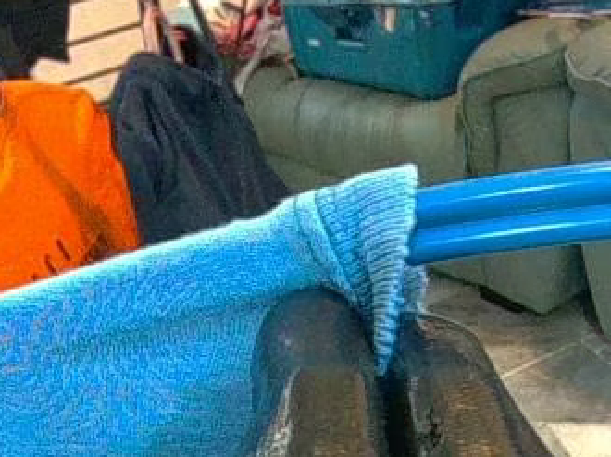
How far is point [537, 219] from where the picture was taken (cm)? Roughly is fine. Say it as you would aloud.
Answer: Nine centimetres
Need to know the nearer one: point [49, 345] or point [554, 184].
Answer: Point [554, 184]
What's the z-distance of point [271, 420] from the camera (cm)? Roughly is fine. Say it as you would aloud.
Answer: Seven centimetres
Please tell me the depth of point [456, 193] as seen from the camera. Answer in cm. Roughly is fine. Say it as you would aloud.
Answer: Nine centimetres
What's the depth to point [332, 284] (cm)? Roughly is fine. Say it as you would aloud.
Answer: Ten centimetres
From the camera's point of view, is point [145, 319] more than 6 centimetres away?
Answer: Yes
